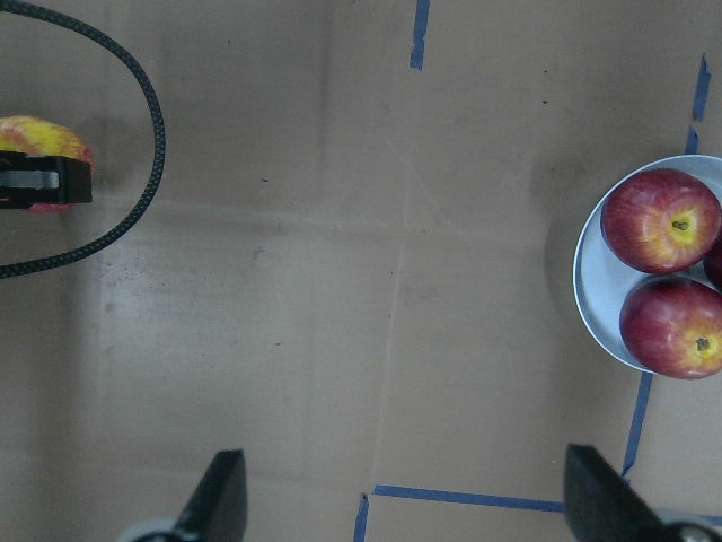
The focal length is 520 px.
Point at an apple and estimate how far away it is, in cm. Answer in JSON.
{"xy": [660, 217], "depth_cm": 37.4}
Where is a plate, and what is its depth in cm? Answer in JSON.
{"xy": [605, 279], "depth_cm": 44.8}
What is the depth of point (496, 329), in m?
0.46
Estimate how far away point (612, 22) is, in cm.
41.9
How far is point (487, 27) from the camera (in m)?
0.42
